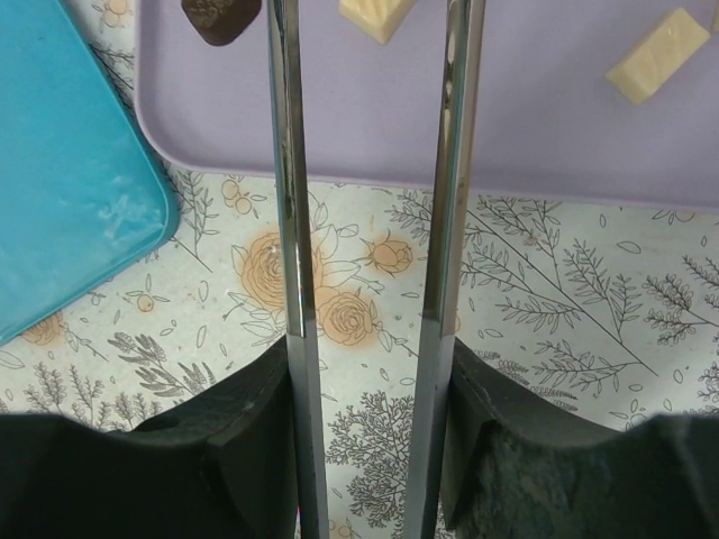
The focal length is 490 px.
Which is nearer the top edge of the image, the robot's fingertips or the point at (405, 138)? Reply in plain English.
The point at (405, 138) is closer to the top edge than the robot's fingertips.
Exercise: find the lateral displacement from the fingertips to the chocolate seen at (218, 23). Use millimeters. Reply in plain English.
The TCP must translate sideways to align with the chocolate seen at (218, 23), by 69 mm to the left.
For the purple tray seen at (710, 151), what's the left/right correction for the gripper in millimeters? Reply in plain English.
The side-to-side move that centers the gripper on the purple tray seen at (710, 151) is 153 mm to the right.
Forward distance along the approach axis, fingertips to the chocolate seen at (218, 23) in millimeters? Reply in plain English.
The remaining forward travel before the fingers are even with the chocolate seen at (218, 23) is 145 mm.
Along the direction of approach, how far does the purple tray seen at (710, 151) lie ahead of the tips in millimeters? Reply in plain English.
The fingertips would draw level with the purple tray seen at (710, 151) after a forward move of 100 mm.
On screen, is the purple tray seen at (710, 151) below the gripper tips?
No.
